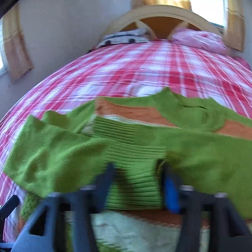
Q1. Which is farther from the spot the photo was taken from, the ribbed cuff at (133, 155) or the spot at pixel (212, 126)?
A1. spot at pixel (212, 126)

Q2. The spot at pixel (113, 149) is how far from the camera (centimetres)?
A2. 13.2

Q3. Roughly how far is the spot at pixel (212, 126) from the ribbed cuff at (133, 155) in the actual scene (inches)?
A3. 5.0

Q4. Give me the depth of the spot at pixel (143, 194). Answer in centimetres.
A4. 9.5

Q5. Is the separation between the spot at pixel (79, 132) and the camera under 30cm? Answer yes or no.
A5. Yes

